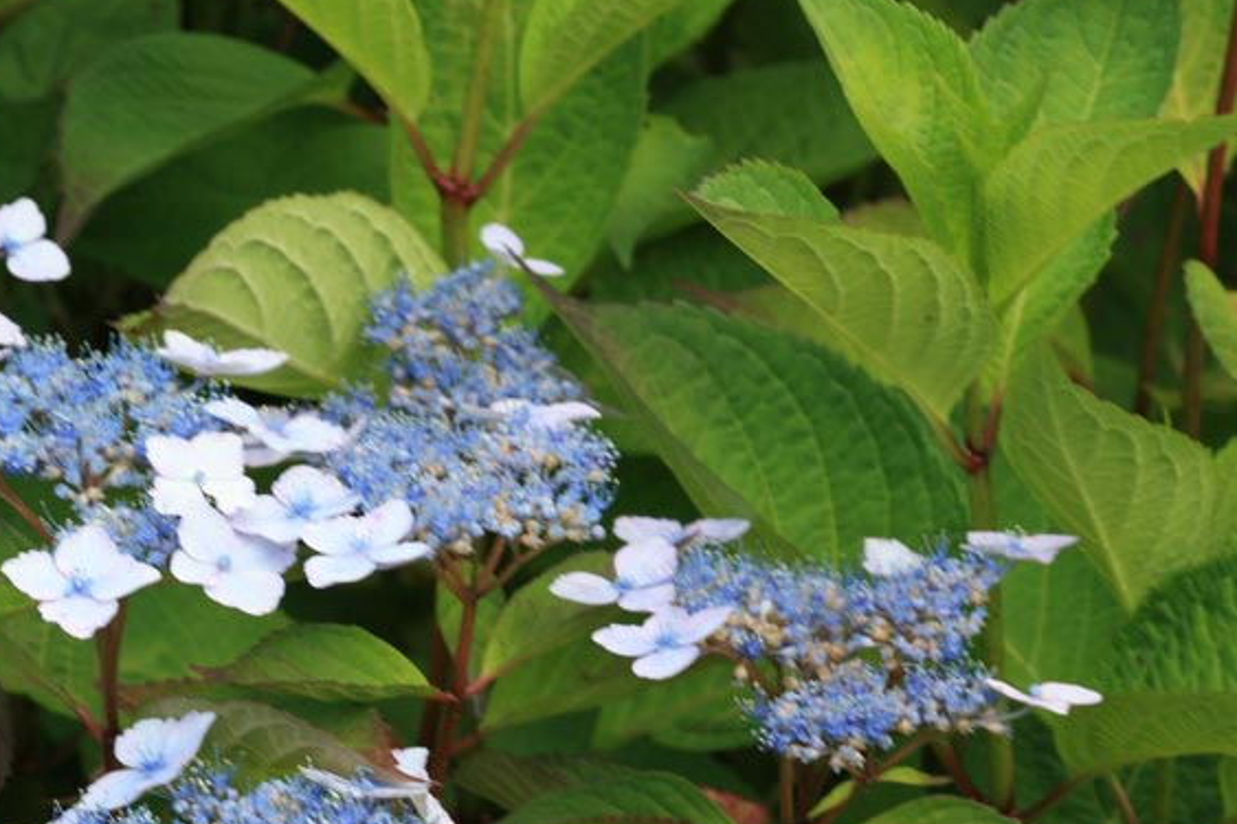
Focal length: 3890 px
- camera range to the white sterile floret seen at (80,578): 66.2 cm.
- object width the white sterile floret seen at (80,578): 2.5 cm.
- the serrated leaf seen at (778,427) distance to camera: 74.9 cm.
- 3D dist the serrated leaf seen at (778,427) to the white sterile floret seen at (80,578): 16.2 cm.
